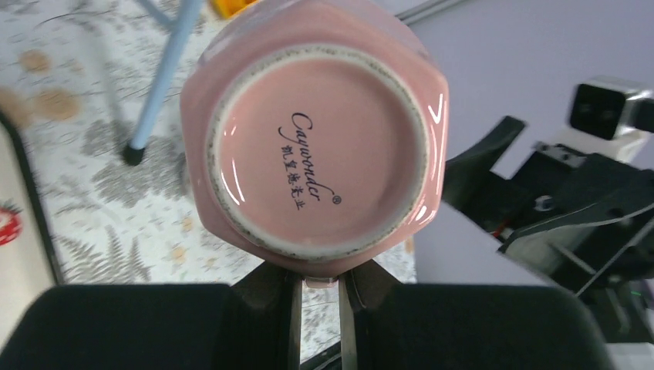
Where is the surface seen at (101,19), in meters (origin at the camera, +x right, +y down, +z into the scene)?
(-0.231, -0.172, 0.333)

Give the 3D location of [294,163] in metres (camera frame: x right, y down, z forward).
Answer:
(-0.007, -0.006, 0.073)

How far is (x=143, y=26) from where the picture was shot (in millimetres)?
365

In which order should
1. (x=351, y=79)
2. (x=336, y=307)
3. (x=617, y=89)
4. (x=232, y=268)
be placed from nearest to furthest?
1. (x=351, y=79)
2. (x=617, y=89)
3. (x=232, y=268)
4. (x=336, y=307)

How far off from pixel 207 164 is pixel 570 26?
33.19 inches

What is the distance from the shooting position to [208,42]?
1.397ft

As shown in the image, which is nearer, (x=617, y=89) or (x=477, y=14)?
(x=617, y=89)

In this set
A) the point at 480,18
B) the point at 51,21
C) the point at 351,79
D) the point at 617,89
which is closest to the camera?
the point at 351,79

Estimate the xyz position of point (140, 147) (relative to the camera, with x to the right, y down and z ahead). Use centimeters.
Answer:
(-18.5, -4.0, 32.4)

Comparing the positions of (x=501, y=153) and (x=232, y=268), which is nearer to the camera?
(x=501, y=153)

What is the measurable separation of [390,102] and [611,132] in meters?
0.28

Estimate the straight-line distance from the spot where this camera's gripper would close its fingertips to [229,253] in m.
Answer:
0.31

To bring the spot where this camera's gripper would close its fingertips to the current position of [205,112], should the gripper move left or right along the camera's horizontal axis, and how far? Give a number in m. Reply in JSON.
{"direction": "left", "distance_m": 0.023}

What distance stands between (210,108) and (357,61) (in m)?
0.03

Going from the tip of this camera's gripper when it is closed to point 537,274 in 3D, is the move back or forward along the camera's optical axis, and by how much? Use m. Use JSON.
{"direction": "forward", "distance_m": 0.076}

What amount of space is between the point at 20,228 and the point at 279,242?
0.31 meters

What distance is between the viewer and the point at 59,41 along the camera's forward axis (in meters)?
0.30

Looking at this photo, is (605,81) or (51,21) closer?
(605,81)

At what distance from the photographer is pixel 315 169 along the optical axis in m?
0.07

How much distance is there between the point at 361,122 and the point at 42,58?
36.0 cm

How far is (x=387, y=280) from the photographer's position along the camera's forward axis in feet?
0.28

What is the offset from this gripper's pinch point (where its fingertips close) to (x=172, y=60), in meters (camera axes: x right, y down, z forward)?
(-0.125, -0.123, 0.118)

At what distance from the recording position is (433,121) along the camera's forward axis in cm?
7.1

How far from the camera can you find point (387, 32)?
7.0 centimetres

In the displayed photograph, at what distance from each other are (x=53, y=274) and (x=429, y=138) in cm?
33.7

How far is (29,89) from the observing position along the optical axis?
0.936 ft

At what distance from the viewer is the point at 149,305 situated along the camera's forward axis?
0.03 m
